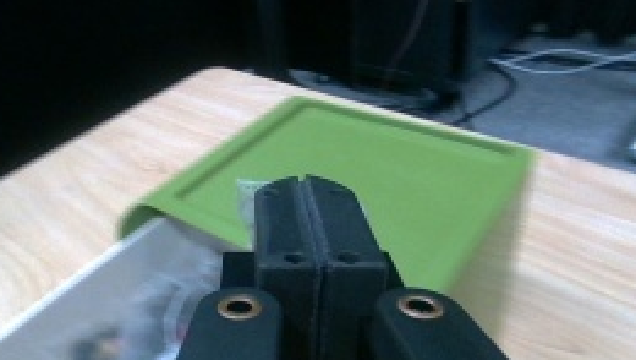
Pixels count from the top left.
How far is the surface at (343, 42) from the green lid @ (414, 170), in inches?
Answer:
Looks like 53.9 in.
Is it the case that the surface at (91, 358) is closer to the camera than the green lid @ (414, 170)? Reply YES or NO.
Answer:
YES
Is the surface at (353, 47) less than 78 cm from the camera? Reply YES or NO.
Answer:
NO
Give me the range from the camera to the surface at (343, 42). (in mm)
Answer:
Somewhere near 1569 mm.
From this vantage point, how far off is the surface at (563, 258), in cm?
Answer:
Depth: 37.4 cm.
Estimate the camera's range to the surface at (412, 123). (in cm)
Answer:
28.4 cm from the camera.
